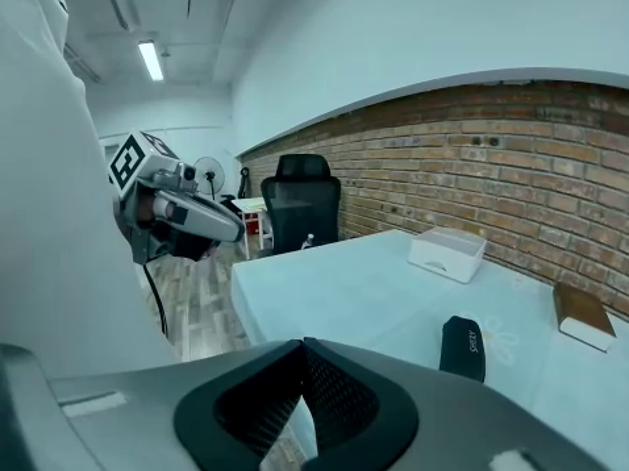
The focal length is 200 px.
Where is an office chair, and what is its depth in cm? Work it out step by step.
Pixel: (305, 211)
Edges: (266, 207), (340, 193)
Apparent size = √((340 − 266)² + (207 − 193)²) = 75 px
Real size ≈ 47.0 cm
Distance from the camera = focal length × real size ÷ apparent size = 200 × 47.0 ÷ 75 = 125.3 cm
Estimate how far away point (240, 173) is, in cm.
373.2
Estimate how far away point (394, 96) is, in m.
0.780
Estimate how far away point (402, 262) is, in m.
0.618
